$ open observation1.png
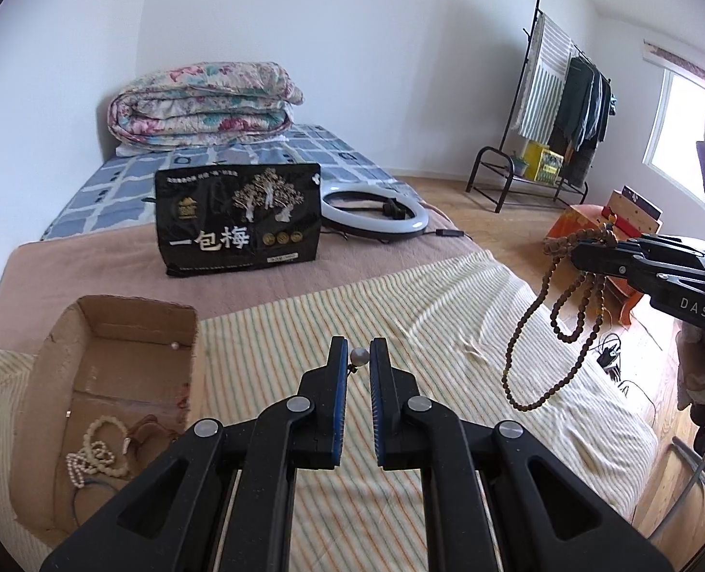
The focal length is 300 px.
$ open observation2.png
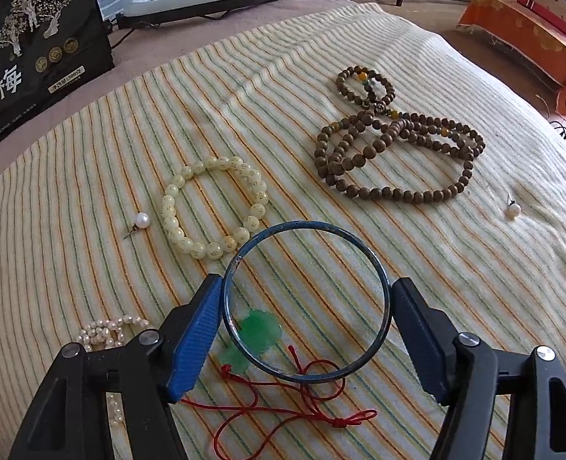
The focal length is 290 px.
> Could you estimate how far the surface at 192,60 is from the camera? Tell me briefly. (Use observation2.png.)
22.1 cm, roughly.
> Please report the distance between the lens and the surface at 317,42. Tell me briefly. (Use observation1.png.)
114.9 cm or so.
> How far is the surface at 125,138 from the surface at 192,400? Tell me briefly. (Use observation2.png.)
Around 16.9 cm.
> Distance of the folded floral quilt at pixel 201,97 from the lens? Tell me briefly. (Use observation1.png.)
79.1 cm from the camera.
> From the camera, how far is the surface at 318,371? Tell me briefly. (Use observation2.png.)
Its depth is about 11.1 cm.
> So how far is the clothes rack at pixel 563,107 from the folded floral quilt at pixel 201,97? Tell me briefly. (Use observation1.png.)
Around 231.4 cm, point to point.
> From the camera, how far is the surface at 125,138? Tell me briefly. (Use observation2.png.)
Depth: 17.5 cm.
